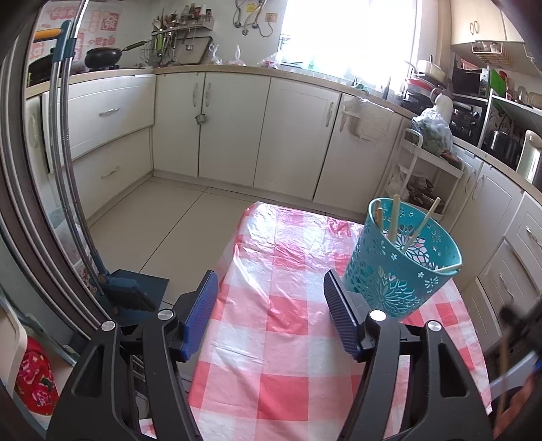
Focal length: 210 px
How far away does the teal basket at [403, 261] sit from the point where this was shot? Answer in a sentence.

That's 6 inches.

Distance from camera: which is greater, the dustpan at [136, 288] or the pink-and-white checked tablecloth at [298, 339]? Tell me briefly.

Farther: the dustpan

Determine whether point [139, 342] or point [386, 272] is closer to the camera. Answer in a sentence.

Pretty sure it's point [139, 342].

